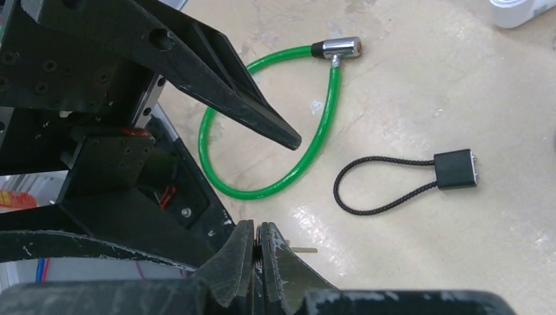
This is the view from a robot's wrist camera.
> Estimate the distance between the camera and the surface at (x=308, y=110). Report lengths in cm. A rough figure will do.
44 centimetres
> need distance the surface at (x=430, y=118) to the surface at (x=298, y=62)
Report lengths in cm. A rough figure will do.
18 centimetres
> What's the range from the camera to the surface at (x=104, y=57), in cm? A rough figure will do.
15 centimetres
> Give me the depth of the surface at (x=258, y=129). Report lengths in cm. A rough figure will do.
16 centimetres
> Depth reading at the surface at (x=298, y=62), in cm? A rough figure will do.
46 centimetres
